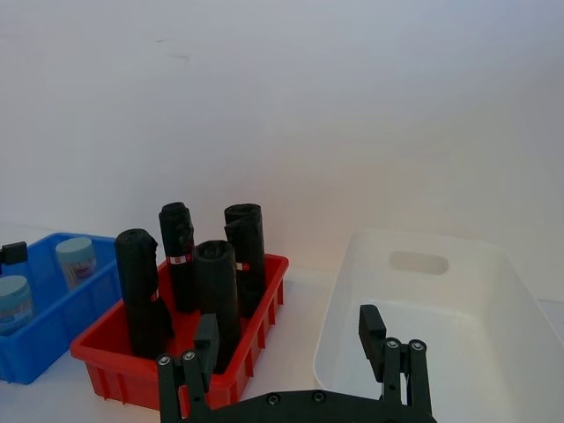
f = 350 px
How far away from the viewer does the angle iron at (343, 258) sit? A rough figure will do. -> The camera can't see the angle iron from here.
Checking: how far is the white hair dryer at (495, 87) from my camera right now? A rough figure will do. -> I'd need a view that shows the white hair dryer, and this one doesn't.
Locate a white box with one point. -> (458, 304)
